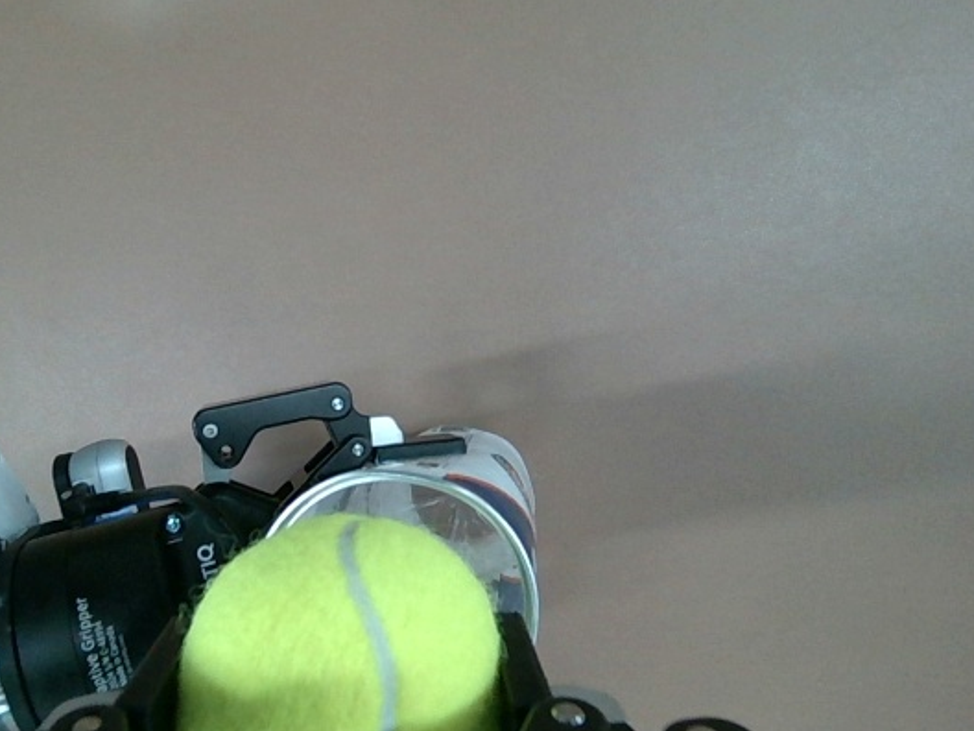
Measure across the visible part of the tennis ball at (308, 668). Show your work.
True span ≈ 5.9 cm
Edges: (179, 668), (500, 668)
Span in the image = 500 - 179 = 321 px
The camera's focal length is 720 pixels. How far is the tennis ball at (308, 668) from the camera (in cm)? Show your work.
Distance from the camera = focal length * true span / span in the image = 720 * 5.9 / 321 = 13.2 cm
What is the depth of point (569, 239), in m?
0.39
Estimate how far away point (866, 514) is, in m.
0.37
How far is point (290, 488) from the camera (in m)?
0.27
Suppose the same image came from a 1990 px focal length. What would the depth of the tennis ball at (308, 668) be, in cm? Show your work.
Distance from the camera = focal length * true span / span in the image = 1990 * 5.9 / 321 = 36.6 cm
